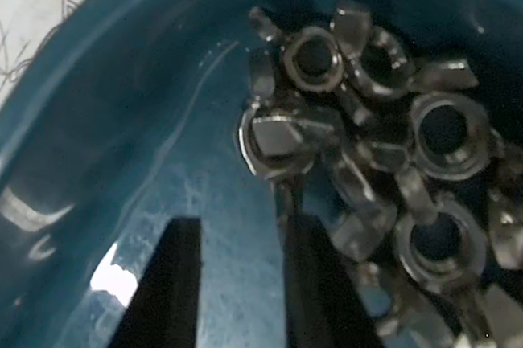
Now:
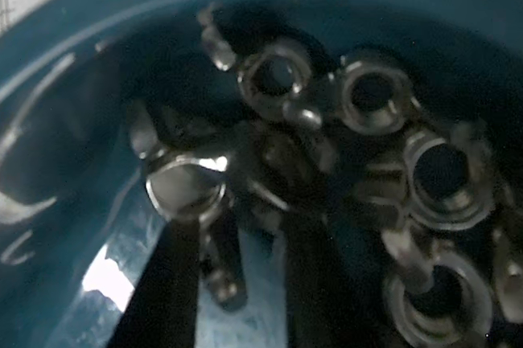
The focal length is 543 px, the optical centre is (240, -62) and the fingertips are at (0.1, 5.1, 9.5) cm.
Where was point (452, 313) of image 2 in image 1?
[451, 256]
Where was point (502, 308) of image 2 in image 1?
[494, 253]
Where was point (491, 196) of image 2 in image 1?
[486, 150]
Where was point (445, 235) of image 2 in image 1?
[447, 186]
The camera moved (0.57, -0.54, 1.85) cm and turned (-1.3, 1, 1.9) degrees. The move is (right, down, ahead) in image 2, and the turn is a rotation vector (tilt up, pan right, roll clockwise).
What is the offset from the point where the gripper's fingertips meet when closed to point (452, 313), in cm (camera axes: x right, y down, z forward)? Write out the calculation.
Match in image 1: (451, 256)
Lens distortion: small
Without the rotation = (451, 256) rotated by (1.3, -1, -1.9) degrees = (448, 231)
Shift in y = 231 − 313 = -82 px
Pixels from centre = 231 − (-62) = 293 px
Depth = (focal length × move down − pixels from centre × move ahead) / shift = (543 × (-0.54) − 293 × 1.85) / (-82) = (-293.22 − 542.05) / (-82) = -835.27 / (-82) = 10.2 cm
Right of the camera ≈ 4.0 cm
Down from the camera ≈ 6.6 cm
From the fingertips = (right, down, depth) − fingertips = (4.0, 6.6, 10.2) − (0.1, 5.1, 9.5) = (3.9, 1.5, 0.7) cm
Between the fingers? maybe
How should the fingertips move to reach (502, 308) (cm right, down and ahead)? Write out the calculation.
Match in image 1: (494, 253)
Lens distortion: small
Without the rotation = (494, 253) rotated by (1.3, -1, -1.9) degrees = (489, 226)
Shift in y = 226 − 308 = -82 px
Pixels from centre = 226 − (-62) = 288 px
Depth = (focal length × move down − pixels from centre × move ahead) / shift = (543 × (-0.54) − 288 × 1.85) / (-82) = (-293.22 − 532.8) / (-82) = -826.02 / (-82) = 10.1 cm
Right of the camera ≈ 4.9 cm
Down from the camera ≈ 6.4 cm
From the fingertips = (right, down, depth) − fingertips = (4.9, 6.4, 10.1) − (0.1, 5.1, 9.5) = (4.8, 1.3, 0.6) cm
Between the fingers? maybe
